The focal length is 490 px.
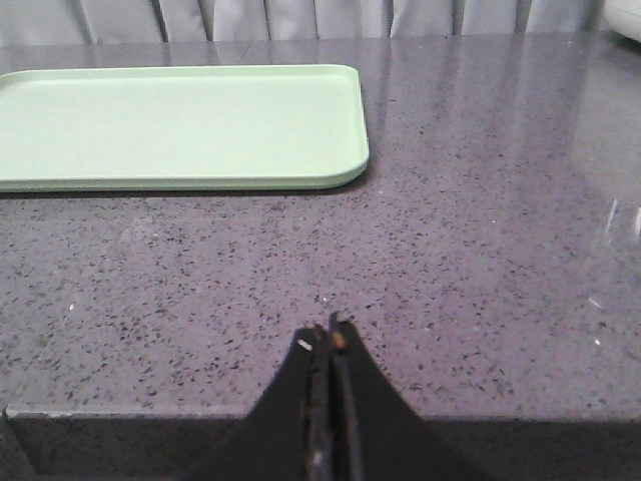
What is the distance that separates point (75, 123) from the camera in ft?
1.37

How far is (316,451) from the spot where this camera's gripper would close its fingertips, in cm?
4.7

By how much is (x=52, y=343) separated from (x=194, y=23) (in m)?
0.60

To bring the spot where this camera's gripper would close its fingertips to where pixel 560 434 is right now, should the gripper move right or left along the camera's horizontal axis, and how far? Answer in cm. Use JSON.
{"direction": "right", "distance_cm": 7.9}

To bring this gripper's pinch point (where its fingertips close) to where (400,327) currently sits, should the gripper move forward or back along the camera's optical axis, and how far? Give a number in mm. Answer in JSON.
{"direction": "forward", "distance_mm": 89}

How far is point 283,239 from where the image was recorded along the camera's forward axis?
0.26 m

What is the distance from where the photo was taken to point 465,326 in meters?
0.20

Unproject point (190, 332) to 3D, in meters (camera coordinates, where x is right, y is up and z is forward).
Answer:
(-0.053, -0.043, 0.207)

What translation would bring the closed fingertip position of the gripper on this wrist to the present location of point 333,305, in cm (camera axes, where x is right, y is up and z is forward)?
(0.4, -0.2, 10.2)

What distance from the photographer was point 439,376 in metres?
0.18

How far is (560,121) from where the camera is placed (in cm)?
39.5

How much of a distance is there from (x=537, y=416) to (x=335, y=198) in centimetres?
16.8

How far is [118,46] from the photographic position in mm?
694

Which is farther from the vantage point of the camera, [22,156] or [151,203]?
[22,156]

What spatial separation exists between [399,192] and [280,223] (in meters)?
0.08

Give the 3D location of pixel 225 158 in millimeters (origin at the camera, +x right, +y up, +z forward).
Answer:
(-65, 50, 350)

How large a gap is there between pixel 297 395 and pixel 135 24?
73.8 centimetres

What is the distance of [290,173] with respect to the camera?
12.85 inches

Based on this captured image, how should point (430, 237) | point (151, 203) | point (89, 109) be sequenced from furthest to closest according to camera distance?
point (89, 109) > point (151, 203) > point (430, 237)

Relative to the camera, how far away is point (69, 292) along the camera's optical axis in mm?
232

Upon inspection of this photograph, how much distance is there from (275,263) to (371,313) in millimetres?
58

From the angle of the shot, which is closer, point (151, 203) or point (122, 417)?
point (122, 417)

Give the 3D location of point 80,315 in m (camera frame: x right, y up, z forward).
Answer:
(-0.104, -0.038, 0.218)

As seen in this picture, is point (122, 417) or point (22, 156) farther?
point (22, 156)

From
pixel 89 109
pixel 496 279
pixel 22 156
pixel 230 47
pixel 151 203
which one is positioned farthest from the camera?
pixel 230 47

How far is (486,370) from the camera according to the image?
18.5cm
